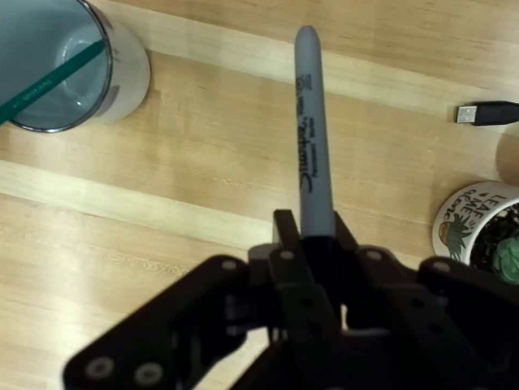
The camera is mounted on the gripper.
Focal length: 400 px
If this photo were printed on thin paper and viewed from the printed side, on which side would the green pen @ <14, 105> be: right or left? -> Left.
Which way do you tap the black pen @ <313, 130>, right or left in this view, to close the gap between it and the green pen @ <14, 105>? -> Left.
Which side of the frame, right or left, holds the grey-white cup? -> Left.
Which side of the image centre has room free of the grey-white cup, left or right? -> Right.
